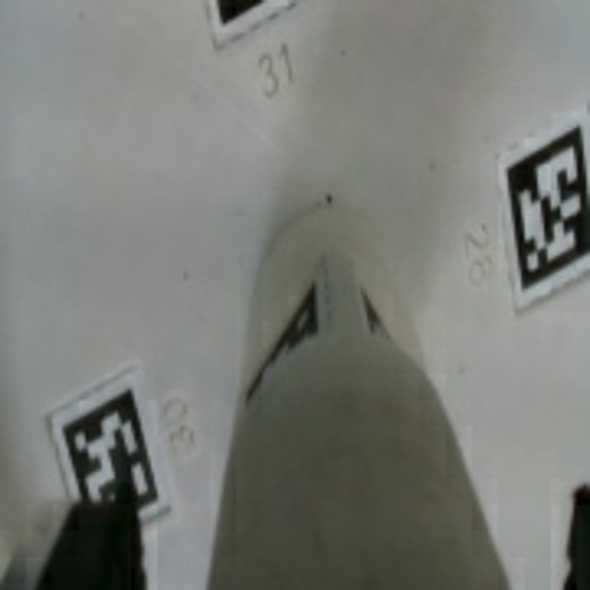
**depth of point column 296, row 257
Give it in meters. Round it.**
I'd estimate 0.13 m.

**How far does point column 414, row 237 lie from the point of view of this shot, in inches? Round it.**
Close to 5 in.

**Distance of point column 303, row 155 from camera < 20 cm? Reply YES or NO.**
YES

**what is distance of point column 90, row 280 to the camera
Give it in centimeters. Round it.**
14 cm or so.

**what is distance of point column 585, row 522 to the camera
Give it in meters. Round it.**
I'd say 0.08 m.

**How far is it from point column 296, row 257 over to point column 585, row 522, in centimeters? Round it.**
About 7 cm apart.

